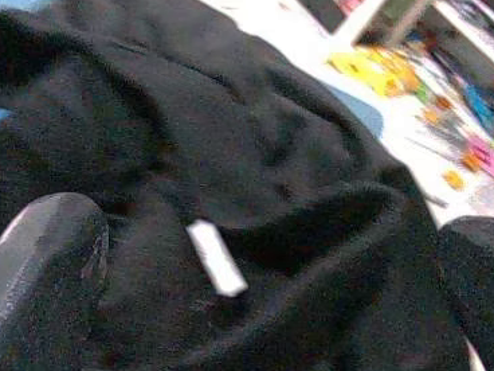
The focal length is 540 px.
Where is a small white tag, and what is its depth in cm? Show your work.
Position in the image: (226, 277)
Edges: (196, 221), (236, 295)
Span in the image = √((236 - 196)² + (295 - 221)²) = 84 px
True span ≈ 3.4 cm
Depth = focal length × true span / span in the image = 540 × 3.4 / 84 = 21.9 cm
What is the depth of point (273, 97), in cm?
25.7
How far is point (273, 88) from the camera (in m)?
0.266
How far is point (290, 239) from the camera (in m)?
0.215
